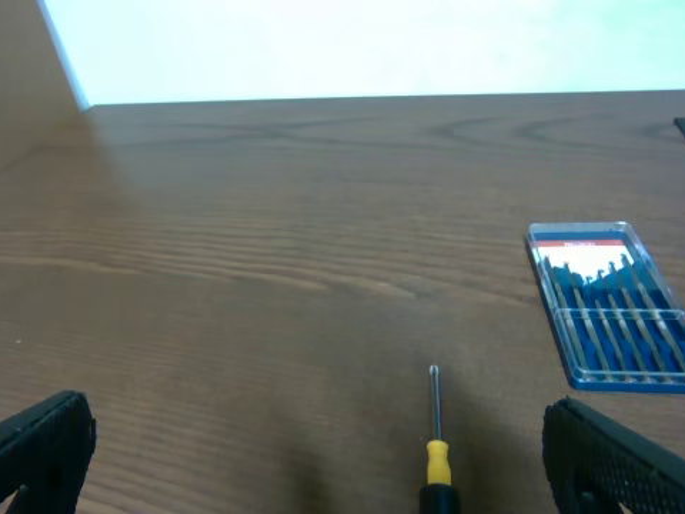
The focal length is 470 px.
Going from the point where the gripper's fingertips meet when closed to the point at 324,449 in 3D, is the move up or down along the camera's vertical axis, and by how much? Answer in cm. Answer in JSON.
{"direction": "down", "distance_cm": 6.9}

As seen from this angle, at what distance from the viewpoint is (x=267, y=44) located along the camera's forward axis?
1.882ft

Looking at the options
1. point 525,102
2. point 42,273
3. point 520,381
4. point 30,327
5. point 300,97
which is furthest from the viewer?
point 300,97

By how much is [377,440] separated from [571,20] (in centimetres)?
47.9

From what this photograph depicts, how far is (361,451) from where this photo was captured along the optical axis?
0.245m

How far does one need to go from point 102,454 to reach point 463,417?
204mm

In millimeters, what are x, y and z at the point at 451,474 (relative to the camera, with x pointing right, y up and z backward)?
(52, -104, -222)

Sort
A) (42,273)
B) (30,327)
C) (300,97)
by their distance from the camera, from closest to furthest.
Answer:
(30,327), (42,273), (300,97)

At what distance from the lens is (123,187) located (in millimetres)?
484

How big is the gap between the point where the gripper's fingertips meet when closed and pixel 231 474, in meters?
0.175

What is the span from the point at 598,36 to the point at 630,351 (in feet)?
1.266

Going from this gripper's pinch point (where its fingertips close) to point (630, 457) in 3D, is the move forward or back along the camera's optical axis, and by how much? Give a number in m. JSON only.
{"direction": "back", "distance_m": 0.023}

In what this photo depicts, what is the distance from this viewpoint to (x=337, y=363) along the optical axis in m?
0.289

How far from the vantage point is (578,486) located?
0.280 ft

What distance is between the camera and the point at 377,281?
34.0 centimetres

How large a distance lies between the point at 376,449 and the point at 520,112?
415mm

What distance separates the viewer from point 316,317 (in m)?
0.320

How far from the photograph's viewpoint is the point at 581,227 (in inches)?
13.87

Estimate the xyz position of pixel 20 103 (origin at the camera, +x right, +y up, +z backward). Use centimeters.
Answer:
(-41.5, 19.8, -57.3)

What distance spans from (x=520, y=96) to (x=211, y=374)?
46.6 cm

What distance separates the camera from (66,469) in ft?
0.277

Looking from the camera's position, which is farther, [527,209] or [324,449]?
[527,209]

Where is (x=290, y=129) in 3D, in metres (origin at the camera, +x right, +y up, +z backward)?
(-0.062, 0.151, -0.545)

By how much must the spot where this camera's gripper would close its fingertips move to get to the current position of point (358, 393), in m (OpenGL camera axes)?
(0.015, -0.046, -0.177)

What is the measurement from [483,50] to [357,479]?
0.478 m

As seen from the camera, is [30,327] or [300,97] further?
[300,97]

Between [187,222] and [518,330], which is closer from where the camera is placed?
[518,330]
